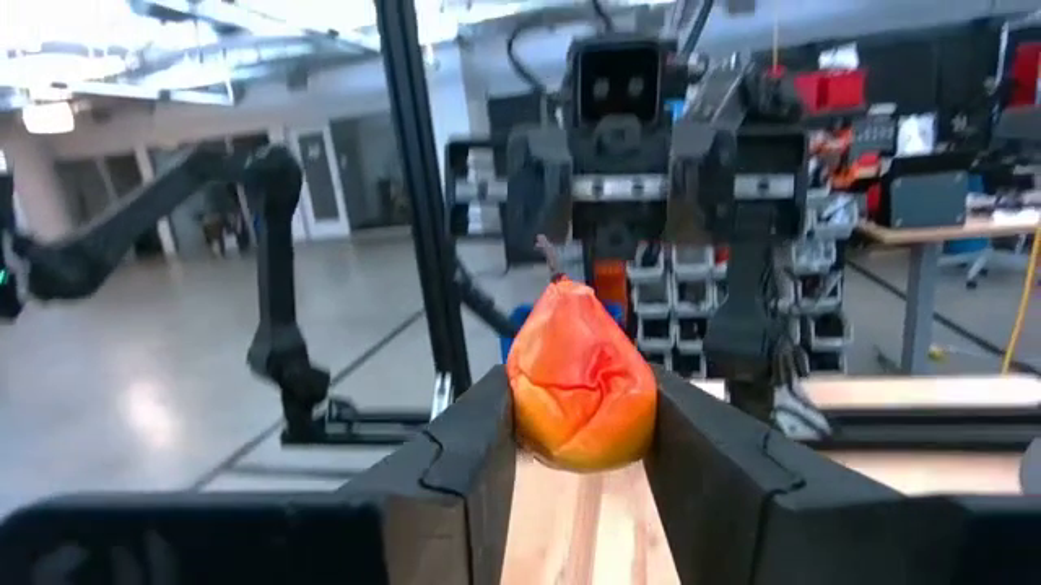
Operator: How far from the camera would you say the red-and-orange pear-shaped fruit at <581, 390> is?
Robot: Around 9 centimetres
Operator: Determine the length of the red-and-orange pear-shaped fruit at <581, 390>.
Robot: Around 4 centimetres
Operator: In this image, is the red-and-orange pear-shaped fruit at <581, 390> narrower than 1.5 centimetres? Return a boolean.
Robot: False
